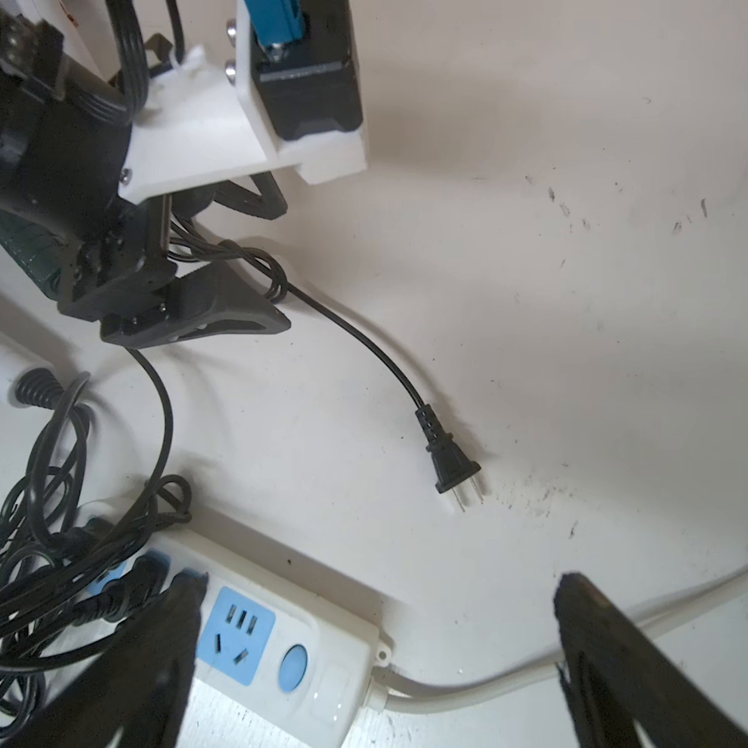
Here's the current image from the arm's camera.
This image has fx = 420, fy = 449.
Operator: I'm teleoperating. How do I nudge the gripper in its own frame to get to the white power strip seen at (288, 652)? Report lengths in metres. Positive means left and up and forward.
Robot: [+0.041, -0.127, +0.066]
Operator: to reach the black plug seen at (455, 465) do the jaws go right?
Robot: Yes.
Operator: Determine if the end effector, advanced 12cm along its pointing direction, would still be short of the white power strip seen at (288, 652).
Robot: No.
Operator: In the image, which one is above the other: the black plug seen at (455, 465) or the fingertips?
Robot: The black plug seen at (455, 465).
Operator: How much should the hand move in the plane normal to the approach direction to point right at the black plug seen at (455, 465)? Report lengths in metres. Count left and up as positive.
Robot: [-0.049, -0.070]
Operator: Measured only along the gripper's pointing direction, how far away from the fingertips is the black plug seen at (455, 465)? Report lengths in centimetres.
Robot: 13.4
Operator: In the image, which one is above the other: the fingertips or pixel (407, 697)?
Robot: The fingertips.
